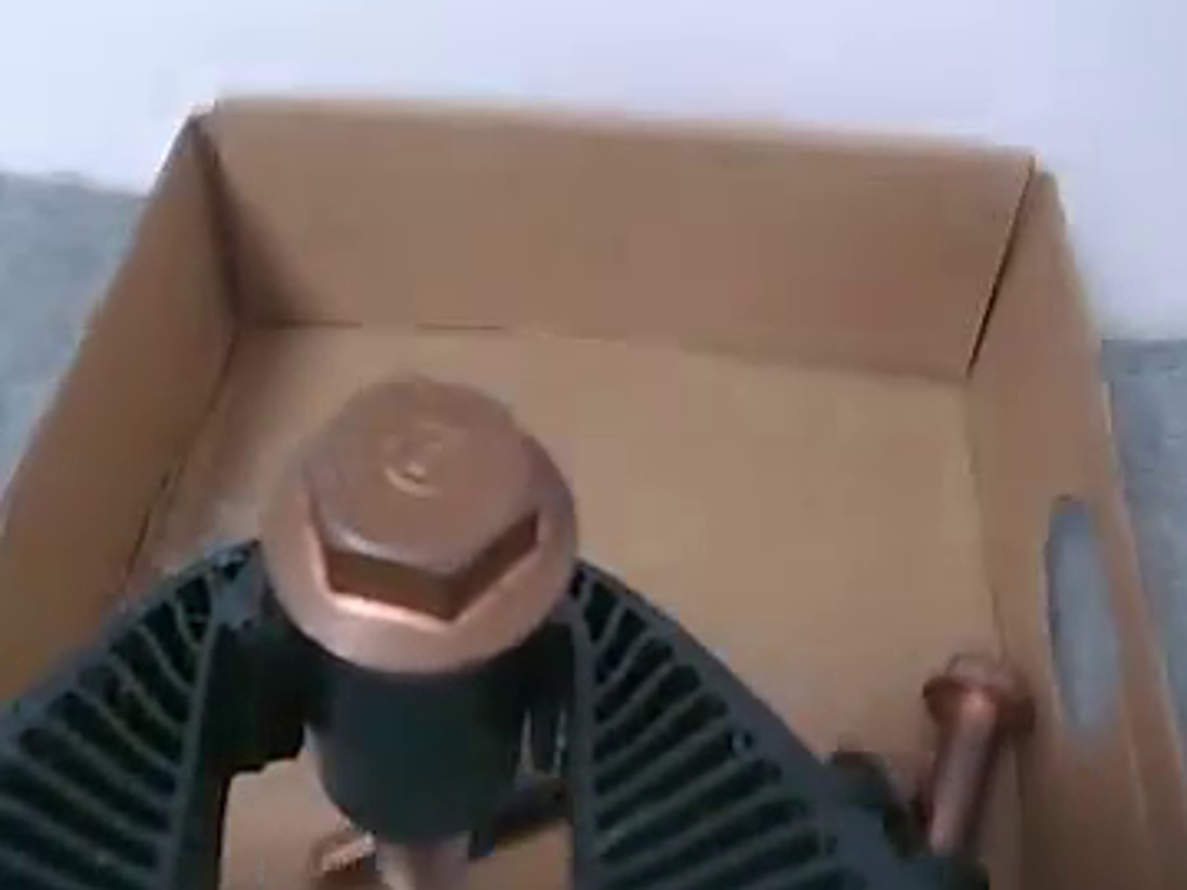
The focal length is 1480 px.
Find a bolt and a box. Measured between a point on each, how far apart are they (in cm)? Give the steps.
Bolt: pixel (977, 700), depth ≈ 29.8 cm
Box: pixel (802, 360), depth ≈ 38.1 cm
Difference in the image plane ≈ 6.9 cm
Depth difference = 38.1 − 29.8 = 8.3 cm
Total distance = √(difference in the image plane² + depth difference²) = √(6.9² + 8.3²) = 10.8 cm
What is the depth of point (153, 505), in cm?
33.0
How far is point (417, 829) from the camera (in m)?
0.129
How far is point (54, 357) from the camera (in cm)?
38.1
